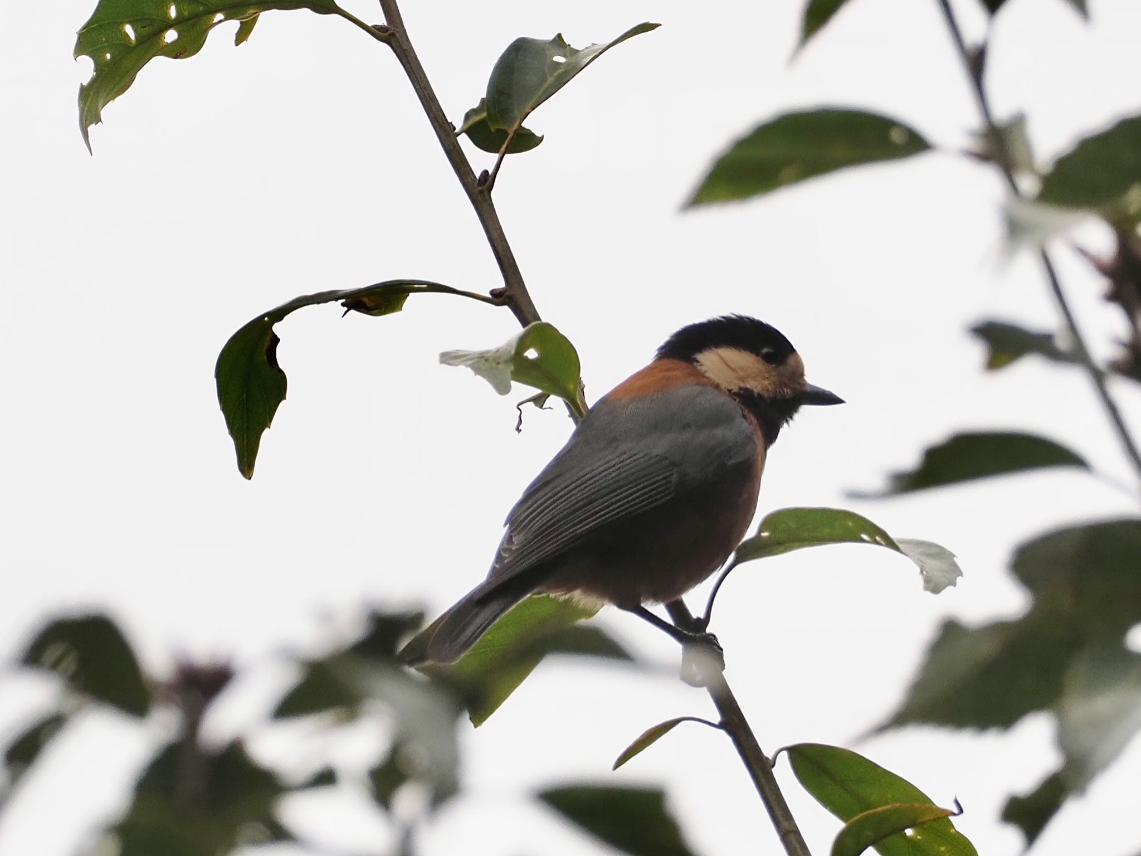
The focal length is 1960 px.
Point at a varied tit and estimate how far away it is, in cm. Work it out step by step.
Location: (644, 483)
Opposite edges: (408, 661), (794, 349)
Span in pixels = sqrt((794 - 408)^2 + (661 - 349)^2) = 496 px
True span: about 12.1 cm
Distance from the camera = focal length * true span / span in pixels = 1960 * 12.1 / 496 = 47.8 cm
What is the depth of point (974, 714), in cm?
29.0
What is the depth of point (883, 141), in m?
0.314
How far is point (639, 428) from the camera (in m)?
0.486
